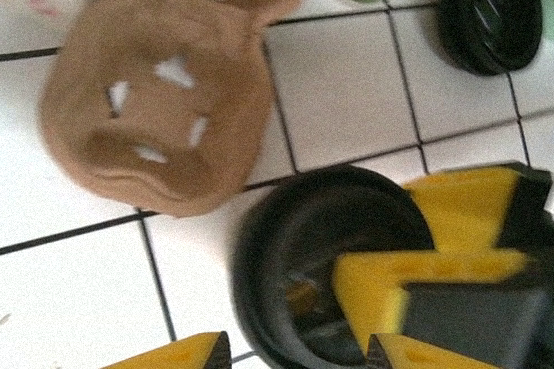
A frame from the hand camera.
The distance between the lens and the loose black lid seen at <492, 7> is 32 cm.
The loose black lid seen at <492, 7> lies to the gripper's right.
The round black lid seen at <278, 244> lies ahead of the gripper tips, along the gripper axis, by 6 cm.
